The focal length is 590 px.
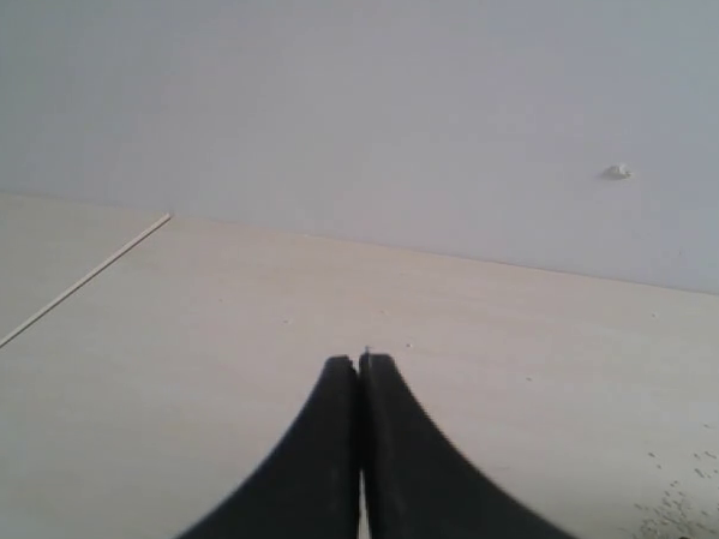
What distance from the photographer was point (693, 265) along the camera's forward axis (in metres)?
0.672

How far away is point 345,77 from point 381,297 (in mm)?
244

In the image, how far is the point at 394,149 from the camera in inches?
26.42

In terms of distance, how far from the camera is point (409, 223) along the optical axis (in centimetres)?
71.5

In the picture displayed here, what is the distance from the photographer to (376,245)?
0.738 meters

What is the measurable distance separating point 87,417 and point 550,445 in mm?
335

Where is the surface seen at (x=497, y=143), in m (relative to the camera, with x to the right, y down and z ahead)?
(0.151, -0.138, 0.645)

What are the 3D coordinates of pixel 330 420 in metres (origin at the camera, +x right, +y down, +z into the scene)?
(-0.004, 0.023, 0.091)

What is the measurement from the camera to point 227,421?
438mm

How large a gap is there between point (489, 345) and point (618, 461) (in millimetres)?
152

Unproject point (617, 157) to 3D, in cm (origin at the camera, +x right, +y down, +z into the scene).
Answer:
(27.3, -11.8, 62.8)

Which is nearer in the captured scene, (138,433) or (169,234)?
(138,433)

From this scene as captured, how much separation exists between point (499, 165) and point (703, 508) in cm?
38.0

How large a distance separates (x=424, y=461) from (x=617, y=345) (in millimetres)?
548

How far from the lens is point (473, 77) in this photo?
0.614 m

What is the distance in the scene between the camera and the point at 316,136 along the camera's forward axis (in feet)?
2.237

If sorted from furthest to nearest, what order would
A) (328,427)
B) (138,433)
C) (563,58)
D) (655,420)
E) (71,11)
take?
(71,11) → (563,58) → (655,420) → (138,433) → (328,427)

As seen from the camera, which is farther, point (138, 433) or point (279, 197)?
point (279, 197)

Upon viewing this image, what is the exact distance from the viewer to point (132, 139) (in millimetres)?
731

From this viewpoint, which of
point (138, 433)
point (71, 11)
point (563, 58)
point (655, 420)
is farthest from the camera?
point (71, 11)

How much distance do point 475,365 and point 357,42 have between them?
35.4 cm

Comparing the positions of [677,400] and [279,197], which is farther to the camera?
[279,197]

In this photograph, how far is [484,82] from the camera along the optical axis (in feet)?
2.015
